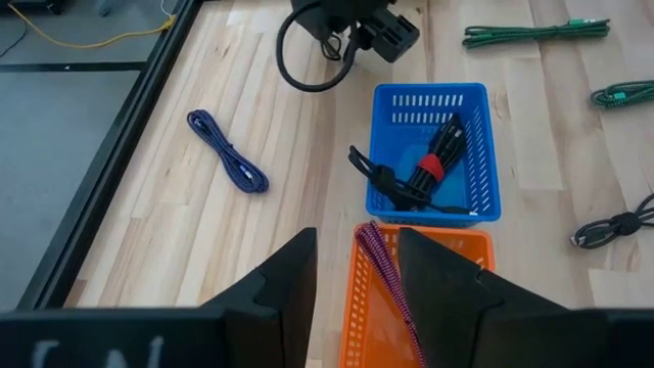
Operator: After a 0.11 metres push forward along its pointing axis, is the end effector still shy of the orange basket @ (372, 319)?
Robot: yes
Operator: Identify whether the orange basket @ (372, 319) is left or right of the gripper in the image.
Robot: right
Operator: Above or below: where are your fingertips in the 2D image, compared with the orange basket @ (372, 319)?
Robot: above
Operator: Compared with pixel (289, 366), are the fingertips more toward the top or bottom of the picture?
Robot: top
